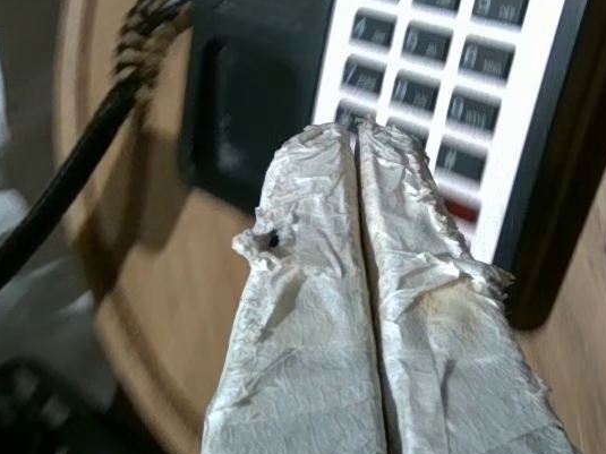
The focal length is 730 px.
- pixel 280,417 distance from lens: 7.5 centimetres
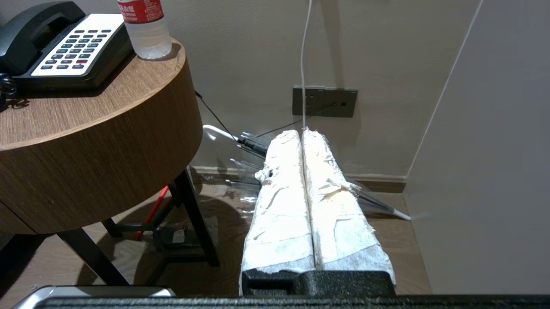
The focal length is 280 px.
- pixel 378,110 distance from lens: 76.7 centimetres
